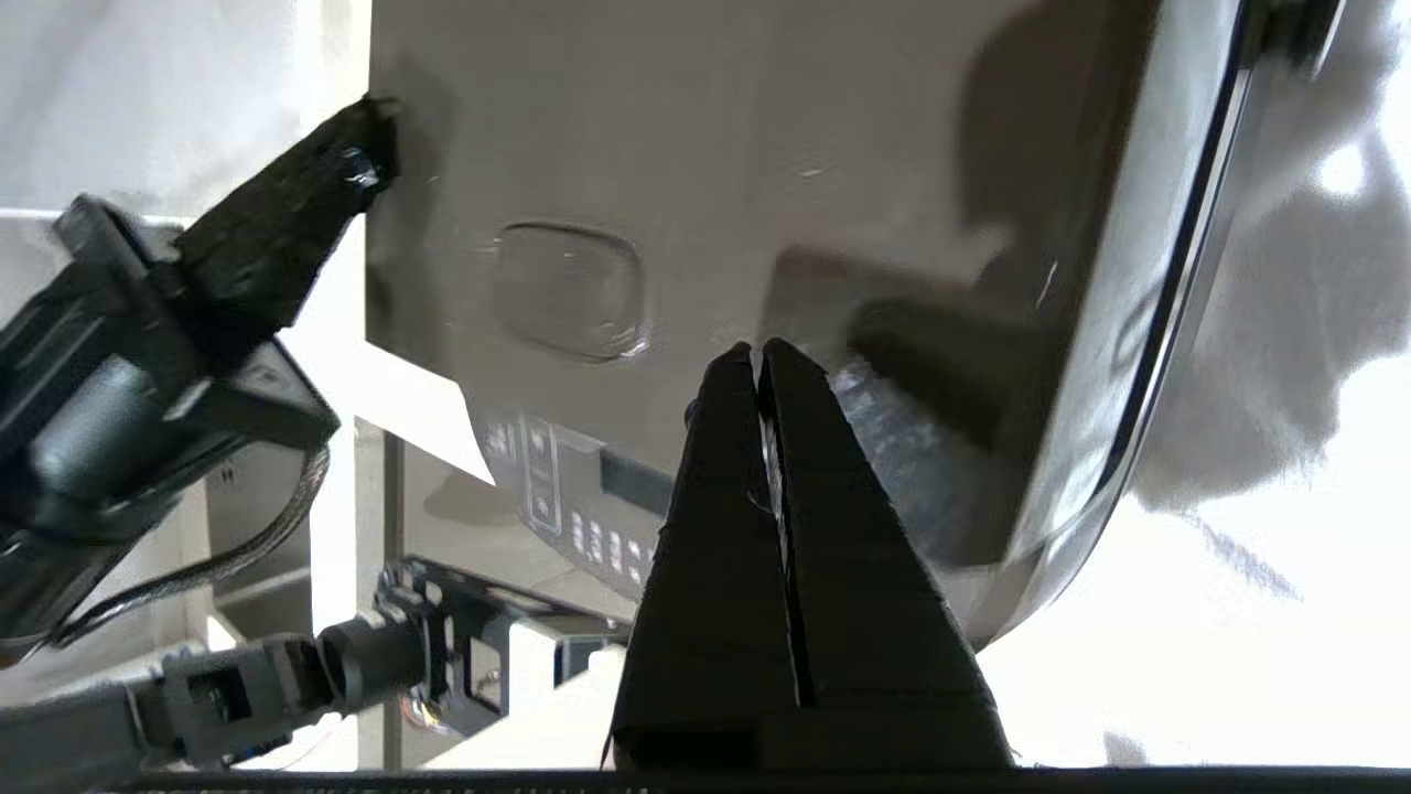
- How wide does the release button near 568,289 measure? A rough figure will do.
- The real-world width of the release button near 568,289 is close to 4 centimetres.
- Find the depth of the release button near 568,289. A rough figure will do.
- The z-distance from the camera to the release button near 568,289 is 23 centimetres.
